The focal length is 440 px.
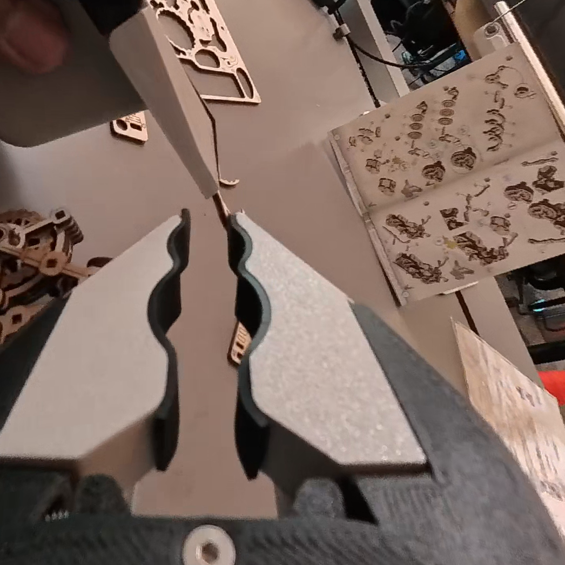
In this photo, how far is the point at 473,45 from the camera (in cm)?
43.5

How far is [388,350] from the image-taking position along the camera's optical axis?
3.46 inches

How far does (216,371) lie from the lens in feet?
0.737

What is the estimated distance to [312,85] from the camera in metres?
0.442

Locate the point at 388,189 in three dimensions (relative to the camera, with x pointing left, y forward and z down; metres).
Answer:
(-0.092, 0.411, -0.086)

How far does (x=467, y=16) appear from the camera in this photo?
0.435 metres

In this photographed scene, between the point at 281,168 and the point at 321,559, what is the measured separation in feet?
1.022

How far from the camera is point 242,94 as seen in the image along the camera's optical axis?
33.0 cm

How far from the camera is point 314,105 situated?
42.8cm

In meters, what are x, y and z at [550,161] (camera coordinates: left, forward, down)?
(-0.213, 0.392, -0.102)

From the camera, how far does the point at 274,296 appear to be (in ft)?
0.318

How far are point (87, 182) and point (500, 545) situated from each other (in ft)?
0.659

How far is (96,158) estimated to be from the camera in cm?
20.7

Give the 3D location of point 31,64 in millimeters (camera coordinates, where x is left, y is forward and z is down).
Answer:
(69, 105, -60)
